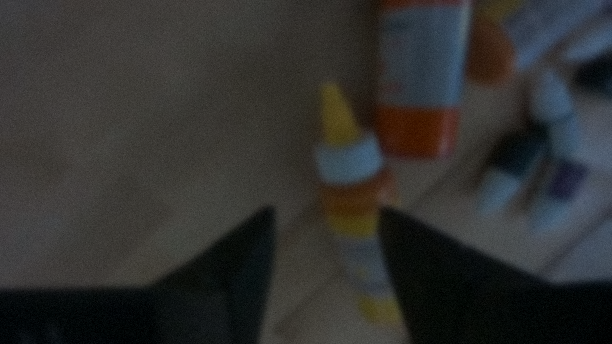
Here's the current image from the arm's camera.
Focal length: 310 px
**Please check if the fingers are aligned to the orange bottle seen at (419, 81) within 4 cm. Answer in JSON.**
{"result": false}

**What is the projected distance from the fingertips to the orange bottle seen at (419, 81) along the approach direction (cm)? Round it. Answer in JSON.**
{"result_cm": 3}

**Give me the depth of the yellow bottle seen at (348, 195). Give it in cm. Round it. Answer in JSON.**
{"result_cm": 13}

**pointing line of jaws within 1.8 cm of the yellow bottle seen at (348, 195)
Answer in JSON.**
{"result": true}

